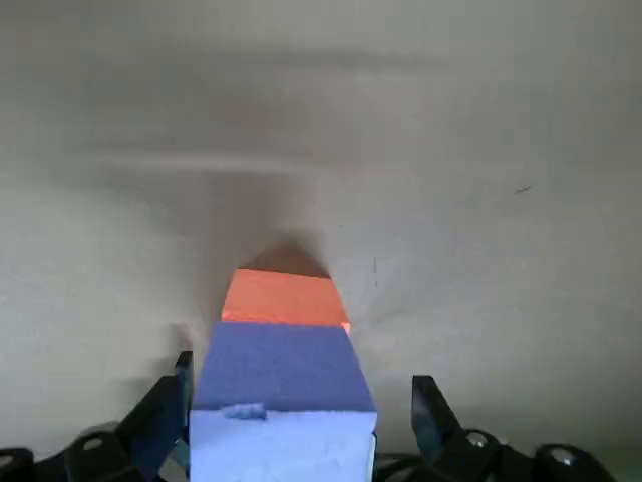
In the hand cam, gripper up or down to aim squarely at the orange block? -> up
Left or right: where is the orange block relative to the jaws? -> left
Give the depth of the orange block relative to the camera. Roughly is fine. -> 8 inches
